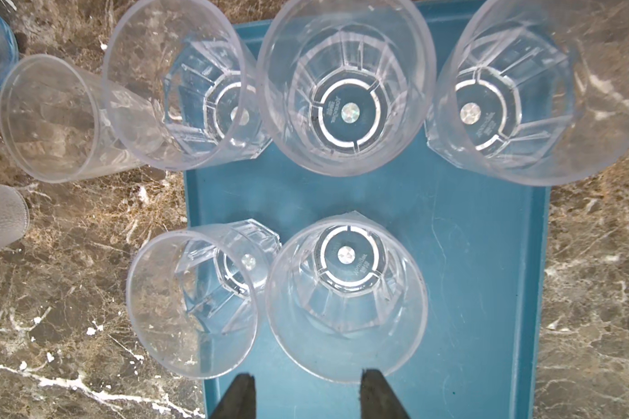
The lateral move that lines the hand up with the blue tray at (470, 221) is 120 mm to the right.
Ignoring sideways offset, the blue tray is ahead of the fingertips along the approach axis by 140 mm.
